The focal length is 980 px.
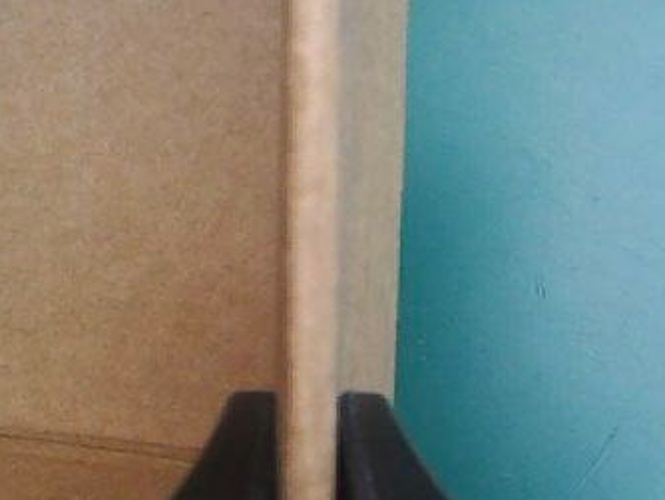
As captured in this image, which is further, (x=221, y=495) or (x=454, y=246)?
(x=454, y=246)

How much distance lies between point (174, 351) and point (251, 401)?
0.069 metres

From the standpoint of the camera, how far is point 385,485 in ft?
0.314

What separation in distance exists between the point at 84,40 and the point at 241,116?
0.104ft

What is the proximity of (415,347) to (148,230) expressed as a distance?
0.652 ft

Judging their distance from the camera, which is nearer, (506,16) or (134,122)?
(134,122)

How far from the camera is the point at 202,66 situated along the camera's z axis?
167 mm

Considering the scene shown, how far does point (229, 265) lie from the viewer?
0.576 ft

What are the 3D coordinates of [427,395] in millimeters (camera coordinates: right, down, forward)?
(34, 52, 357)

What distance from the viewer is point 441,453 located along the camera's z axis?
0.353 metres

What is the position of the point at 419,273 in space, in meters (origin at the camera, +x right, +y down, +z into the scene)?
(0.032, 0.009, 0.364)

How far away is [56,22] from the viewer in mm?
172

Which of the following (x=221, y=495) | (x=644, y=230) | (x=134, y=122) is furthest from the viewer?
(x=644, y=230)

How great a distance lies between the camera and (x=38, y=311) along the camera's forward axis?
186 millimetres

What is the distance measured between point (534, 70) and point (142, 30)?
8.99 inches

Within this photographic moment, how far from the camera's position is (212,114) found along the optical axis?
16.9cm

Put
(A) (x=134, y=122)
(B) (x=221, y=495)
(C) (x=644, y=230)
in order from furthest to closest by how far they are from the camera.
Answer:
(C) (x=644, y=230), (A) (x=134, y=122), (B) (x=221, y=495)

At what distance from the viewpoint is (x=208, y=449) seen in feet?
0.332

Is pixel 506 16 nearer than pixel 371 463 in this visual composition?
No

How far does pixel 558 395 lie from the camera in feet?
1.143

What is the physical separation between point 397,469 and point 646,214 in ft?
0.901

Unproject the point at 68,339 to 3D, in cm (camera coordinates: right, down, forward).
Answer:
(-5.0, 1.7, 18.5)

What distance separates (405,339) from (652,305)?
0.086 m
